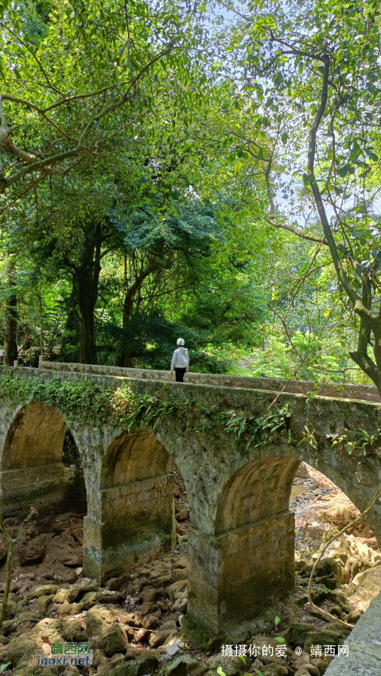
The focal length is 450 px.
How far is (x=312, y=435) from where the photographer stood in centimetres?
520

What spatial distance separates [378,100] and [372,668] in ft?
14.4

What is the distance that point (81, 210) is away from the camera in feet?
26.2

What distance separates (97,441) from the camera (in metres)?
8.61

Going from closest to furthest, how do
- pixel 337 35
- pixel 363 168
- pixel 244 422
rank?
pixel 363 168 < pixel 337 35 < pixel 244 422

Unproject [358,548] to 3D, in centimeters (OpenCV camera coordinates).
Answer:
(315, 395, 848)

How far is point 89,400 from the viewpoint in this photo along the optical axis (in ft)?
28.8

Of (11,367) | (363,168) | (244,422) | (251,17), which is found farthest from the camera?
(11,367)

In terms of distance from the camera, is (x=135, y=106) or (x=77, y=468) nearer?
(x=135, y=106)

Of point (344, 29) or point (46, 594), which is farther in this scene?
point (46, 594)

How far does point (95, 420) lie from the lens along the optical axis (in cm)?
866

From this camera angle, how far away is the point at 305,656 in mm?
5793

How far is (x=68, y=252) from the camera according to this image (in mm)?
13281

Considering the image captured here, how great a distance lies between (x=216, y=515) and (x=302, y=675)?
206 cm

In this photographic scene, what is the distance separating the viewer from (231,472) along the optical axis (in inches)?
243

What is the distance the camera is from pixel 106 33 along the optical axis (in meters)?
5.64

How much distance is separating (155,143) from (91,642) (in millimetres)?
7866

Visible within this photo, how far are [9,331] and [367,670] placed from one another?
54.8 ft

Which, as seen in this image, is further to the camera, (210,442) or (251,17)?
(210,442)

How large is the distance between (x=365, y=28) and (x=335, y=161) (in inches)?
54.8

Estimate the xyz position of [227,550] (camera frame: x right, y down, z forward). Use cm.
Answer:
(54, 305, 648)

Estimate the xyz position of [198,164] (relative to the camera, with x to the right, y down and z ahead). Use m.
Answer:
(0.14, -3.03, 7.88)

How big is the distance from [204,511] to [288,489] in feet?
4.88
